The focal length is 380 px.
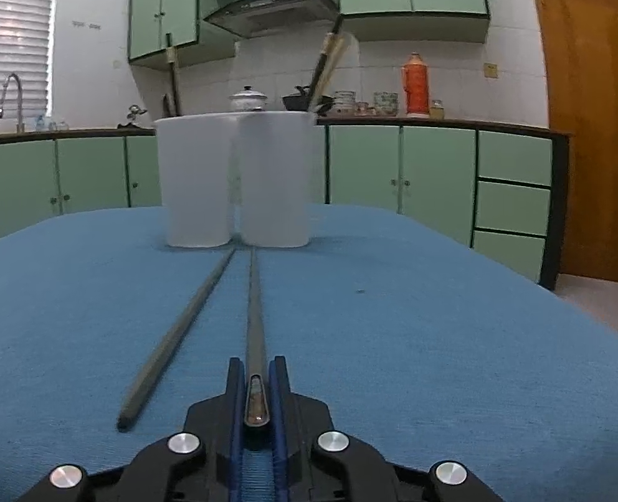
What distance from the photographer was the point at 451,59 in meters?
2.01

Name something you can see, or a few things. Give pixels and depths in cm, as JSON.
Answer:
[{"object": "dark chopstick", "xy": [253, 307], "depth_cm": 19.7}, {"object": "blue tablecloth", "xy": [443, 345], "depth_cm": 16.4}]

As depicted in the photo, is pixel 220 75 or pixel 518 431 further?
pixel 220 75

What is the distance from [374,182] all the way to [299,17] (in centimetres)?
121.2

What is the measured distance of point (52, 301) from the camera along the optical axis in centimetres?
19.9

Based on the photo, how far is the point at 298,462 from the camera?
7.1cm

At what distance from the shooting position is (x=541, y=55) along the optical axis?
178.9 centimetres

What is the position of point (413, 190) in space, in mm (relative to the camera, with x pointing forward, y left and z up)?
(1764, -503, 289)

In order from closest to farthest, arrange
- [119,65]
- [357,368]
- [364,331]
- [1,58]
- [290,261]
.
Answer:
[357,368], [364,331], [290,261], [1,58], [119,65]

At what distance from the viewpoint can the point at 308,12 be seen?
2.01m

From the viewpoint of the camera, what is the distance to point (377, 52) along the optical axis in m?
2.16

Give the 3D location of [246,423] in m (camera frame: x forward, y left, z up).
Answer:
(0.099, 0.017, -0.048)

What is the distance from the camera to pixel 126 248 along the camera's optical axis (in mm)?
340

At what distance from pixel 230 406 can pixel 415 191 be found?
5.854 ft

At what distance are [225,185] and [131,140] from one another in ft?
5.85

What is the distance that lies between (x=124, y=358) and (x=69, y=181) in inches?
66.17

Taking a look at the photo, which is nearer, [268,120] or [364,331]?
[364,331]

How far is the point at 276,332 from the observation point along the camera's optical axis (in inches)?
6.96
